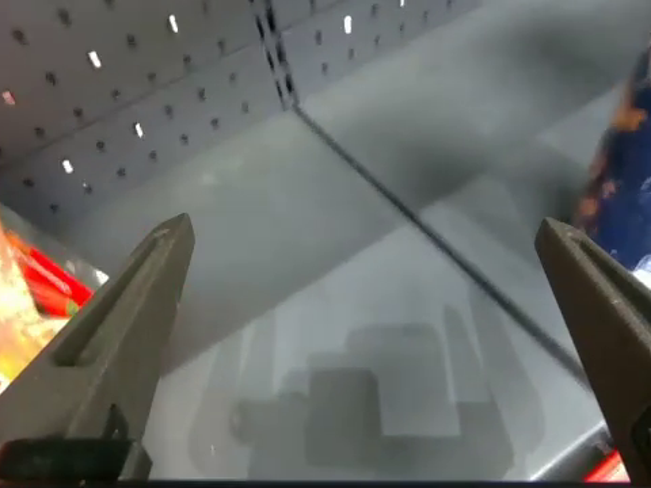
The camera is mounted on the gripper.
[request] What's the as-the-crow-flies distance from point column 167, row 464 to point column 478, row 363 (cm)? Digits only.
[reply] 14.7
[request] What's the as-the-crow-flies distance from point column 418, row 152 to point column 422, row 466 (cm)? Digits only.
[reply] 18.7
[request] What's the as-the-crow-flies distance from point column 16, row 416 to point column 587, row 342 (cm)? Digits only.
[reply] 11.2
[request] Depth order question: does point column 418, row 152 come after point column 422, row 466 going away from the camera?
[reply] yes
